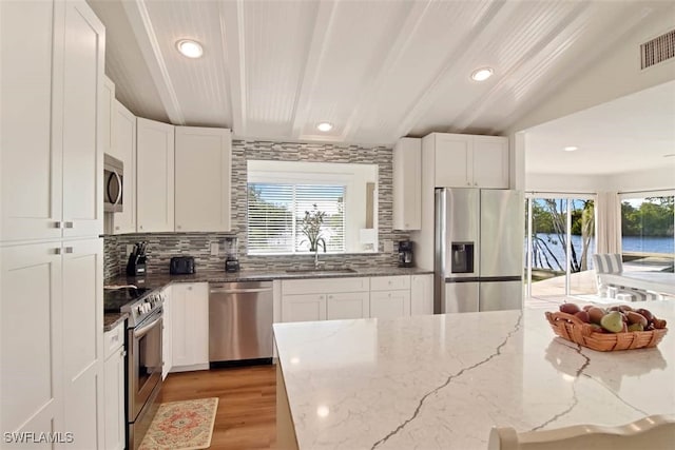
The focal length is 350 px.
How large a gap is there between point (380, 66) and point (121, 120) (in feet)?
6.94

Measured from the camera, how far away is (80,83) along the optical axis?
5.02ft

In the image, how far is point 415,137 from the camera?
13.9ft

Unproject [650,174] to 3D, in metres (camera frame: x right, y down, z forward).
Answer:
(5.36, -0.87, 6.06)

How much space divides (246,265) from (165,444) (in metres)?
2.02

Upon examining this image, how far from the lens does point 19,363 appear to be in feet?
3.61

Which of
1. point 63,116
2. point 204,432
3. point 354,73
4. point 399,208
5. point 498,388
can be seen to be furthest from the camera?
point 399,208

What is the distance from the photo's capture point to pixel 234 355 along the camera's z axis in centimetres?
348

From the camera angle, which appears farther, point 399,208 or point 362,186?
point 362,186

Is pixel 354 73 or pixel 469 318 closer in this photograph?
pixel 469 318

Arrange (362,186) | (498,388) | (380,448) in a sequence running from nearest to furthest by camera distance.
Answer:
1. (380,448)
2. (498,388)
3. (362,186)

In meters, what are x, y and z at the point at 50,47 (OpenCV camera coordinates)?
(-1.04, -0.64, 1.28)

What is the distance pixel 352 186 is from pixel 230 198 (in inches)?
91.8

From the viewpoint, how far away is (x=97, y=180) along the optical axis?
1.73m

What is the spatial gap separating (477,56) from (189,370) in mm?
3803

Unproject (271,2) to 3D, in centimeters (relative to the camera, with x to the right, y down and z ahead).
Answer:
(-42, -141, 223)

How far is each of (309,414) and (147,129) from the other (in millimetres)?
3242

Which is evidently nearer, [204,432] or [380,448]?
[380,448]

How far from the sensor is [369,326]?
180 cm

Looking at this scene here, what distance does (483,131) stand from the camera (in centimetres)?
413

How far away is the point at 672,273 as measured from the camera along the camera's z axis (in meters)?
5.88

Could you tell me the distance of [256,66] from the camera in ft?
9.25

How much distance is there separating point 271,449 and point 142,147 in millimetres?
2766
